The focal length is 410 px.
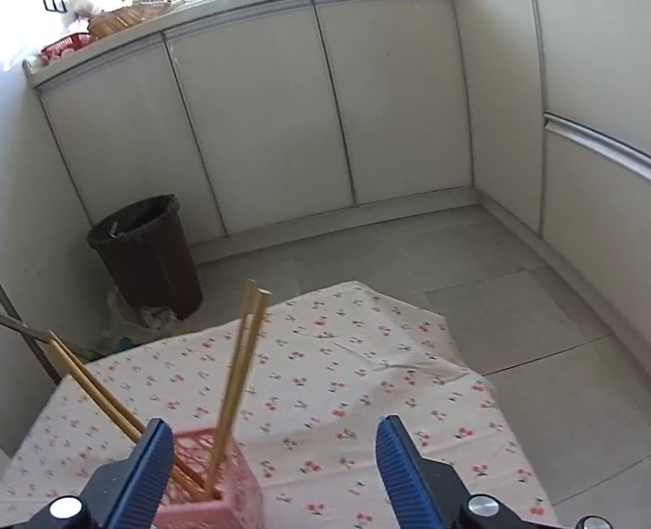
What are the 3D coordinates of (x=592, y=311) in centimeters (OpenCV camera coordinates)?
(63.3, 8.4, 81.7)

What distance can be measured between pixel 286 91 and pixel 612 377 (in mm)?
1031

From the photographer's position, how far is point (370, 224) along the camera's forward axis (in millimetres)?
1310

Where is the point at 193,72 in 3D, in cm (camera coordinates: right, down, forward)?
(-33.2, -52.5, 97.5)

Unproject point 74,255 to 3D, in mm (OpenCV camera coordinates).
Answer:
(-680, -44, 977)

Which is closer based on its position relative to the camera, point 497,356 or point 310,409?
point 310,409

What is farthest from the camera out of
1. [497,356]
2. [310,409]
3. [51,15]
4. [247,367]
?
[51,15]

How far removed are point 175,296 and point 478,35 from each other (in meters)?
1.067

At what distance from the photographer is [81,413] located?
44.3 centimetres

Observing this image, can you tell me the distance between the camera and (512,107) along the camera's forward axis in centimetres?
90.9

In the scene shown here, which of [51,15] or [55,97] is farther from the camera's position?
[51,15]

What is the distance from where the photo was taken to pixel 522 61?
79.2 cm

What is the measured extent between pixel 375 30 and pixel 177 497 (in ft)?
3.727

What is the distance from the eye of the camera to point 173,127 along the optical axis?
1035 millimetres

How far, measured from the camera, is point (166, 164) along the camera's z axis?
3.553ft

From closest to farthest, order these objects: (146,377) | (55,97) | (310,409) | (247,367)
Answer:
(247,367)
(310,409)
(146,377)
(55,97)

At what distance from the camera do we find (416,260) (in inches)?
43.85

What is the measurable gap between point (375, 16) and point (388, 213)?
24.00 inches

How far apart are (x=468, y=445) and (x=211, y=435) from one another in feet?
0.764

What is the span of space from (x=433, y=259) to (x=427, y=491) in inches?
41.97

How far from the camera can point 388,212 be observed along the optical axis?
4.241 ft

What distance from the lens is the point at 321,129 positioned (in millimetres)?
1117

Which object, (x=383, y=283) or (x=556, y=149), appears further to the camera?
(x=383, y=283)
